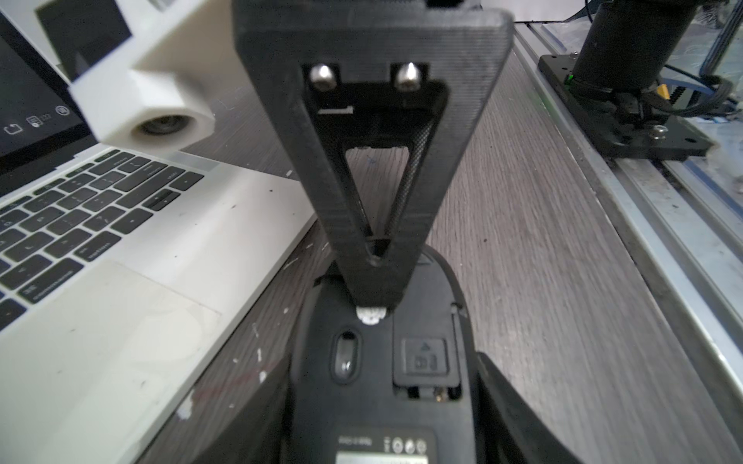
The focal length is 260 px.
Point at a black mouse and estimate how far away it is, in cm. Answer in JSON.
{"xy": [374, 410], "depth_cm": 7.1}
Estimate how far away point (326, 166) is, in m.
0.070
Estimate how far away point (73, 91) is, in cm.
8.5
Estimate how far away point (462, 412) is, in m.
0.071
